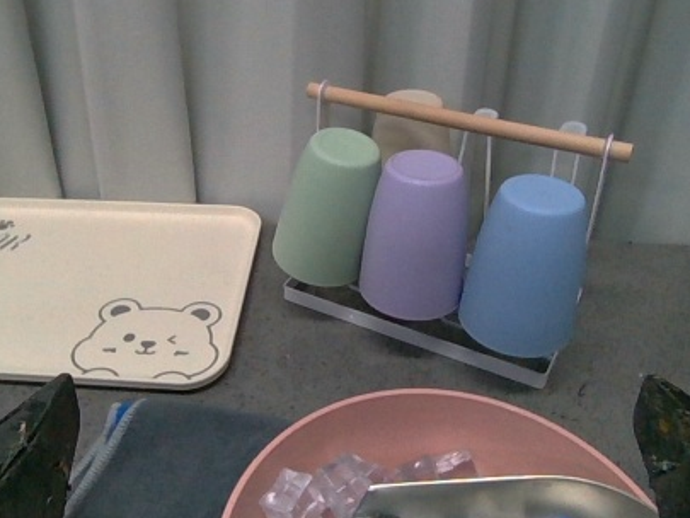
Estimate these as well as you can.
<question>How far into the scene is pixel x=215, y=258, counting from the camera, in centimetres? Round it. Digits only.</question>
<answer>65</answer>
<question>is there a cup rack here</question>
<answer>Yes</answer>
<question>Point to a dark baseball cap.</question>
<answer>Can't see any dark baseball cap</answer>
